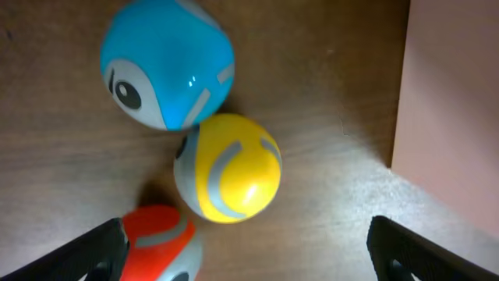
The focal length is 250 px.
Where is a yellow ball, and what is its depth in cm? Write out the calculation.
Location: (228, 161)
Endpoints: (190, 207), (266, 131)
Span in the image = sqrt((266 - 190)**2 + (207 - 131)**2) = 107 px
Real span ~ 5.6 cm
Distance = focal length * real span / span in the image = 250 * 5.6 / 107 = 13.1 cm
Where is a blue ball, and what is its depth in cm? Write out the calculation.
Location: (167, 54)
Endpoints: (100, 65), (233, 65)
Span in the image = 233 - 100 = 133 px
Real span ~ 5.7 cm
Distance = focal length * real span / span in the image = 250 * 5.7 / 133 = 10.7 cm
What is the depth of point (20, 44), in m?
0.141
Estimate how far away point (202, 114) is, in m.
0.121
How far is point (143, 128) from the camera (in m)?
0.163
